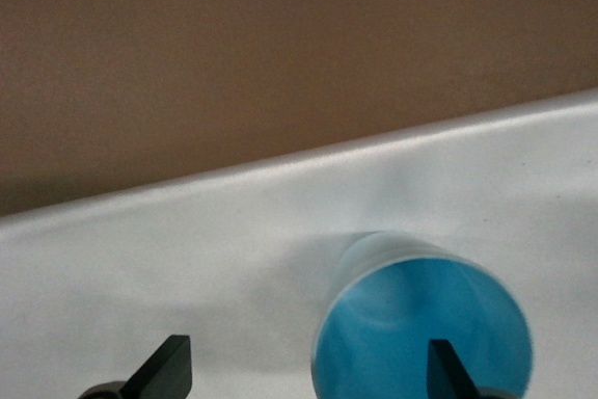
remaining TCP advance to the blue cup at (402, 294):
0.048m
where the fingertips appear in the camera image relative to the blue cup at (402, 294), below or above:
below
